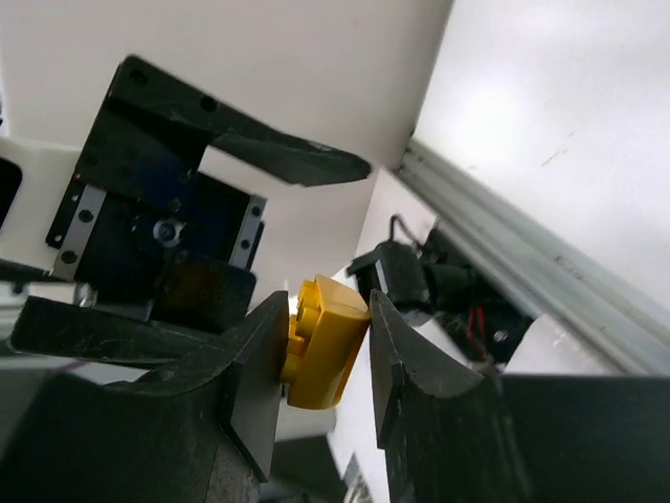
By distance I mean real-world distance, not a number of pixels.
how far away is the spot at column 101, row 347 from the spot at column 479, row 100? about 0.489 m
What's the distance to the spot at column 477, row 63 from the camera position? about 0.512 m
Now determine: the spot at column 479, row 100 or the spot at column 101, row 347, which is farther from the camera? the spot at column 479, row 100
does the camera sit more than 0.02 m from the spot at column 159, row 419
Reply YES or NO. YES
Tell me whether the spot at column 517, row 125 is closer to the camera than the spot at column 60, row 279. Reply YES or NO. NO
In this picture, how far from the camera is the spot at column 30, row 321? about 0.159 m
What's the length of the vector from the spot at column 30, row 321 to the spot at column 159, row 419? about 0.149 m
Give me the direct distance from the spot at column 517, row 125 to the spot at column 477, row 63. about 0.117 m
